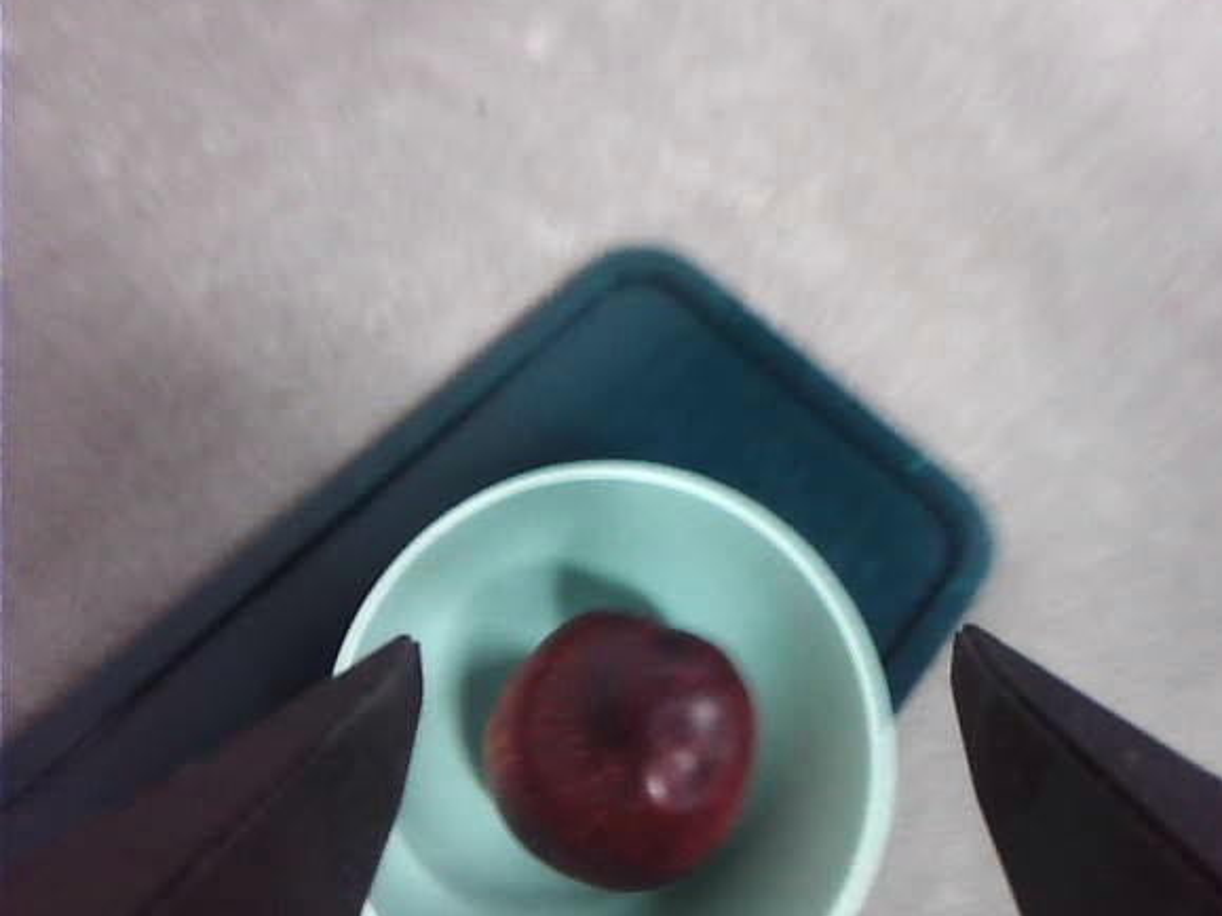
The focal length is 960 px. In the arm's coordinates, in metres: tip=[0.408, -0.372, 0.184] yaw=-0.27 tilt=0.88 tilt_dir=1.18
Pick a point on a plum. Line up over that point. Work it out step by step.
Plum: pixel (617, 750)
Where the gripper would land: (634, 780)
Offset right in the image ≈ -0.004 m
Offset up in the image ≈ 0.006 m
Image right, in the arm's axes = (cos(yaw), sin(yaw)) = (cos(-0.27), sin(-0.27)) = (0.964, -0.267)
Image up, in the arm's axes = (-sin(yaw), cos(yaw)) = (0.267, 0.964)
Move = offset right × image right + offset up × image up = -0.004 × (0.964, -0.267) + 0.006 × (0.267, 0.964) = (-0.002, 0.007) m
Goal = tip + move = (0.408, -0.372) + (-0.002, 0.007) = (0.406, -0.365) m
Distance to move = √((-0.002)² + 0.007²) = 0.007 m
Already lined up (within 0.02 m)? 0.007 < 0.02, so yes
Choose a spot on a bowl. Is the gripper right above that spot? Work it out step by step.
Bowl: pixel (824, 767)
Where the gripper would land: (634, 780)
Offset right in the image ≈ 0.047 m
Offset up in the image ≈ 0.008 m
Image right, in the arm's axes = (cos(yaw), sin(yaw)) = (cos(-0.27), sin(-0.27)) = (0.964, -0.267)
Image up, in the arm's axes = (-sin(yaw), cos(yaw)) = (0.267, 0.964)
Move = offset right × image right + offset up × image up = 0.047 × (0.964, -0.267) + 0.008 × (0.267, 0.964) = (0.047, -0.005) m
Goal = tip + move = (0.408, -0.372) + (0.047, -0.005) = (0.455, -0.377) m
Distance to move = √(0.047² + (-0.005)²) = 0.047 m
Lined up (within 0.02 m)? 0.047 ≥ 0.02, so no
